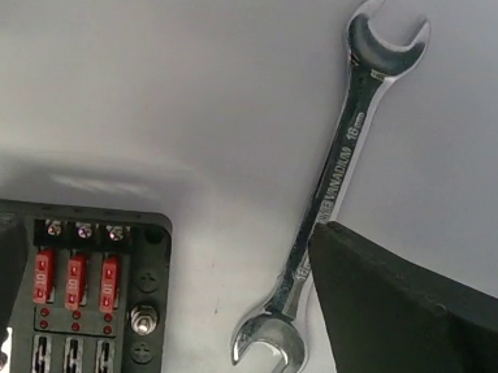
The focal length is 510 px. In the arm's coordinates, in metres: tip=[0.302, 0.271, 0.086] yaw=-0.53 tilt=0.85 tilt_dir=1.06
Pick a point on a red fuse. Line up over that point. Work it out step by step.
Red fuse: at (112, 263)
Going straight down, the gripper lands at: (170, 207)
Gap right in the picture ≈ -0.020 m
Gap up in the picture ≈ -0.017 m
Picture right, in the arm's axes = (cos(yaw), sin(yaw)) = (cos(-0.53), sin(-0.53)) = (0.863, -0.506)
Picture up, in the arm's axes = (-sin(yaw), cos(yaw)) = (0.506, 0.863)
Move = gap right × picture right + gap up × picture up = -0.020 × (0.863, -0.506) + (-0.017) × (0.506, 0.863) = (-0.026, -0.005) m
Goal = tip + move = (0.302, 0.271) + (-0.026, -0.005) = (0.276, 0.266) m
Distance to move = √((-0.026)² + (-0.005)²) = 0.026 m
Lined up already (within 0.02 m)? 0.026 ≥ 0.02, so no
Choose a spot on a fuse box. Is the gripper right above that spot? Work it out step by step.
Fuse box: at (79, 358)
Going straight down, the gripper lands at: (170, 207)
Gap right in the picture ≈ -0.034 m
Gap up in the picture ≈ -0.056 m
Picture right, in the arm's axes = (cos(yaw), sin(yaw)) = (cos(-0.53), sin(-0.53)) = (0.863, -0.506)
Picture up, in the arm's axes = (-sin(yaw), cos(yaw)) = (0.506, 0.863)
Move = gap right × picture right + gap up × picture up = -0.034 × (0.863, -0.506) + (-0.056) × (0.506, 0.863) = (-0.058, -0.031) m
Goal = tip + move = (0.302, 0.271) + (-0.058, -0.031) = (0.244, 0.240) m
Distance to move = √((-0.058)² + (-0.031)²) = 0.066 m
Lined up (within 0.02 m)? 0.066 ≥ 0.02, so no
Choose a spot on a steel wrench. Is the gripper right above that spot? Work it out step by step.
Steel wrench: at (377, 63)
Going straight down, the gripper lands at: (170, 207)
Gap right in the picture ≈ 0.087 m
Gap up in the picture ≈ 0.060 m
Picture right, in the arm's axes = (cos(yaw), sin(yaw)) = (cos(-0.53), sin(-0.53)) = (0.863, -0.506)
Picture up, in the arm's axes = (-sin(yaw), cos(yaw)) = (0.506, 0.863)
Move = gap right × picture right + gap up × picture up = 0.087 × (0.863, -0.506) + 0.060 × (0.506, 0.863) = (0.105, 0.008) m
Goal = tip + move = (0.302, 0.271) + (0.105, 0.008) = (0.407, 0.279) m
Distance to move = √(0.105² + 0.008²) = 0.105 m
Lined up (within 0.02 m)? 0.105 ≥ 0.02, so no
